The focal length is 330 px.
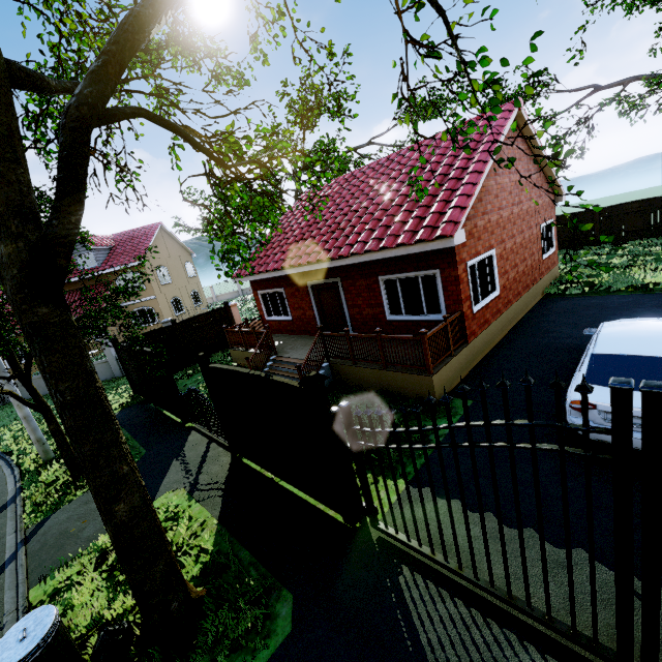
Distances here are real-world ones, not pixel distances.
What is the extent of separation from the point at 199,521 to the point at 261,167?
6612mm

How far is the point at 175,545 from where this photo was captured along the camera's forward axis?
586 cm

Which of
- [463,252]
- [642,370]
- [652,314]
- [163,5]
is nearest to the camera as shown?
[163,5]

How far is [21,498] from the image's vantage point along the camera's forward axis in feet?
28.8

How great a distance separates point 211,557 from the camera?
210 inches

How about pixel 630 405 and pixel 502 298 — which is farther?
pixel 502 298

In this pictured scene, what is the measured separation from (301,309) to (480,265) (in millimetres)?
6881

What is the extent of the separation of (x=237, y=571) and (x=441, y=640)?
299 centimetres

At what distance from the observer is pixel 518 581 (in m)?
3.95

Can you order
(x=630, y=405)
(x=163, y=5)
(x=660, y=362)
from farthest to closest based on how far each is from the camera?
(x=660, y=362) > (x=163, y=5) > (x=630, y=405)

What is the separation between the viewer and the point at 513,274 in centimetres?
1122

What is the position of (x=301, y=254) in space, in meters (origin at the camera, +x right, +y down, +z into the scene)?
(-1.07, -2.75, 11.99)

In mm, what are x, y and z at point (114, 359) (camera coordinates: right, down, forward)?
(-12040, 1580, 18391)

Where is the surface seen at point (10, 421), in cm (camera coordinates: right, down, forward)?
(-1491, 421, 1541)

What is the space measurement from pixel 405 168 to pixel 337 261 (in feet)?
14.5

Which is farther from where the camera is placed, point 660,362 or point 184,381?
point 184,381

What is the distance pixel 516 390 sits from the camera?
7.59m

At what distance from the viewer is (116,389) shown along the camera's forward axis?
55.2 feet

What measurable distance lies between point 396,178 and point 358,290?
429cm

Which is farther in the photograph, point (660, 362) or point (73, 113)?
point (660, 362)

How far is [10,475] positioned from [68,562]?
6612mm

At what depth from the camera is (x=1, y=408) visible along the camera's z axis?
18250 millimetres

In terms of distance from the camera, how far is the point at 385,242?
891 cm
